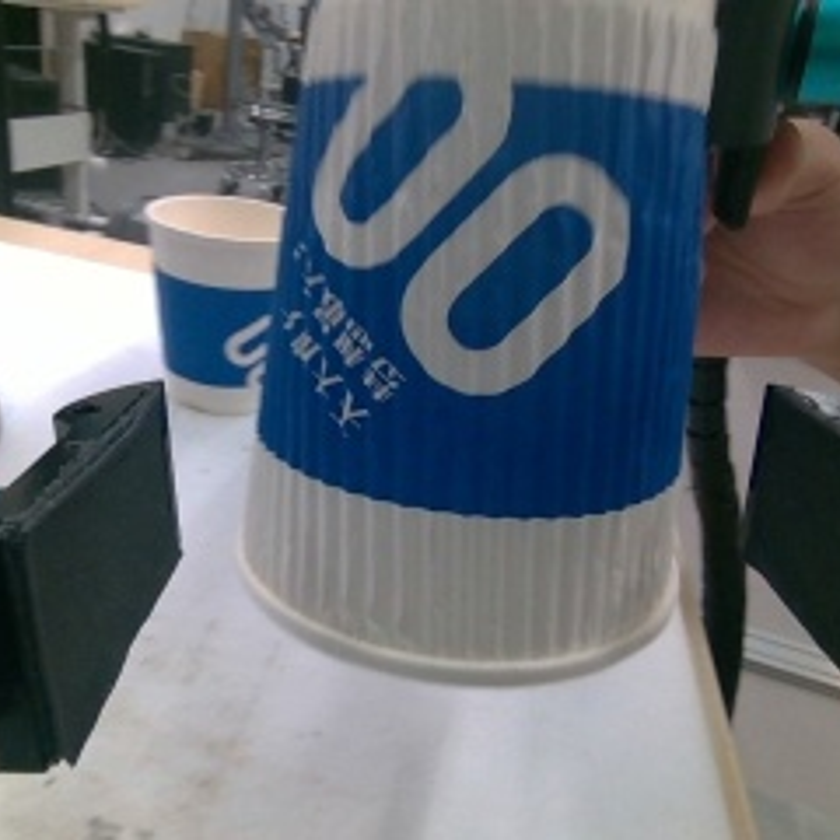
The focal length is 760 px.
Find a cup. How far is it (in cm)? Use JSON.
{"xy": [225, 309], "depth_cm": 34.6}
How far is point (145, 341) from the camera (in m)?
0.442
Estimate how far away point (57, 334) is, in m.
0.430
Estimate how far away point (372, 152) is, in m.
0.091
